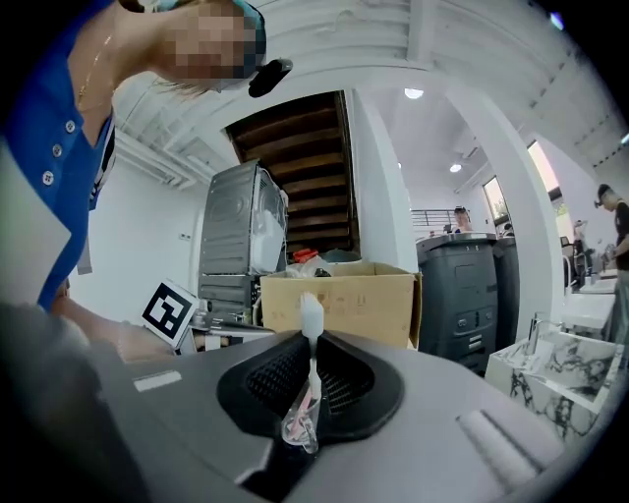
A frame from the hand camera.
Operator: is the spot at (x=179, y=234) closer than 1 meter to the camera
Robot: No.
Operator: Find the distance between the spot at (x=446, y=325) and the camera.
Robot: 0.61 meters.
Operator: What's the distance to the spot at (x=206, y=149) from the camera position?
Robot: 1.50 meters.
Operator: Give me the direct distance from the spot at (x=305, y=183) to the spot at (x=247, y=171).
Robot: 1.00 meters.
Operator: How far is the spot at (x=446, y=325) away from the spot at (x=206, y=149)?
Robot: 2.97 meters.
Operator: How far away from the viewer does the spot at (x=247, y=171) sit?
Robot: 0.97 meters.
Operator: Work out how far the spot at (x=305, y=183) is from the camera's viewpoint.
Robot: 1.84 meters.
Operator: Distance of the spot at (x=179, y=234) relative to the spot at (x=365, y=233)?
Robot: 2.81 meters.
